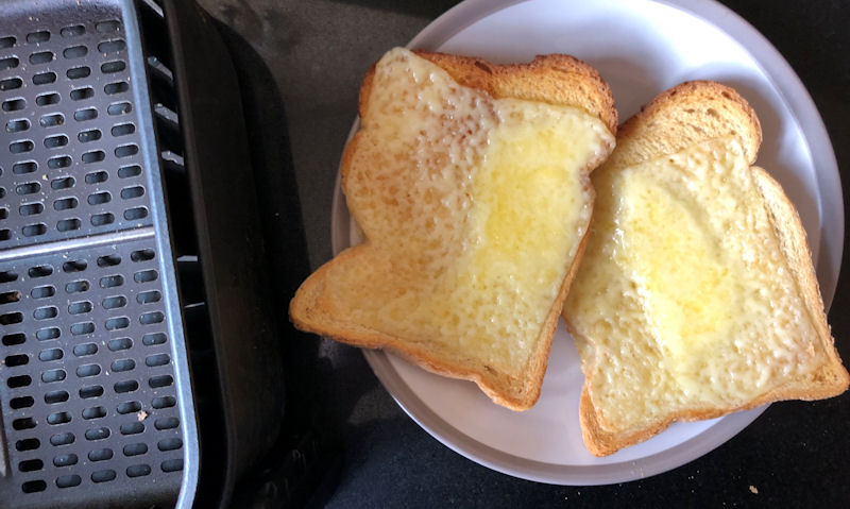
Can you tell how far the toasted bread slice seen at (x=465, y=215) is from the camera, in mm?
316 mm
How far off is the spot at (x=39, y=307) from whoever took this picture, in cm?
27.5 cm
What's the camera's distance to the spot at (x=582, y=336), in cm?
33.1 cm
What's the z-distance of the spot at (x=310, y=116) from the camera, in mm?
354 mm
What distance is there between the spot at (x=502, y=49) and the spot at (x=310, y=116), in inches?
3.4 in
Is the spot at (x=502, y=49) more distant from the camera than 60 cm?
nope
